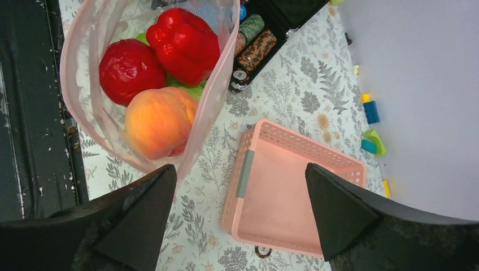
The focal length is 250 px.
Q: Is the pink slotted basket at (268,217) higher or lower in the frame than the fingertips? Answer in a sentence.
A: In the frame, the pink slotted basket at (268,217) appears lower than the fingertips.
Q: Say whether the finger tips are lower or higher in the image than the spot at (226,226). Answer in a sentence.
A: In the image, the finger tips appear higher than the spot at (226,226).
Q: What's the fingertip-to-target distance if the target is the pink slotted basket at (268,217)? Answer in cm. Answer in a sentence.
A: The gap is 37.9 cm.
